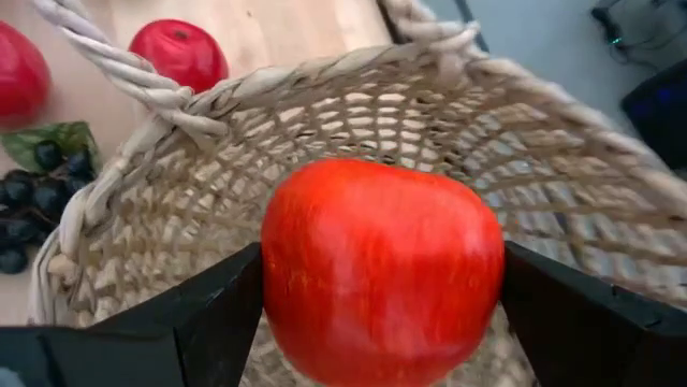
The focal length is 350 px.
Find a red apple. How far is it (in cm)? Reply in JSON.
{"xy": [381, 270], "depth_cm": 8.1}
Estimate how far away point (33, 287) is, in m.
0.11
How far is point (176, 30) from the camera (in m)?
0.28
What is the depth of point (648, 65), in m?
2.02
